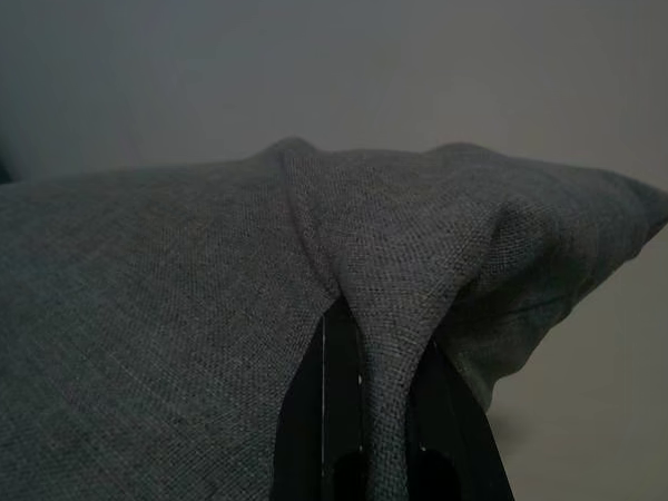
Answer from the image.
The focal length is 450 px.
- How far back from the lens is point (x=512, y=203)?
[1] 6.5 centimetres
[2] 10.7 centimetres
- [2]
- Would point (x=560, y=187) be more than 5 centimetres from the camera in this shot?
[1] Yes
[2] No
- [1]
- How far back from the lens is point (x=15, y=165)?
[1] 42.0 centimetres
[2] 89.0 centimetres
[3] 188.5 centimetres
- [2]
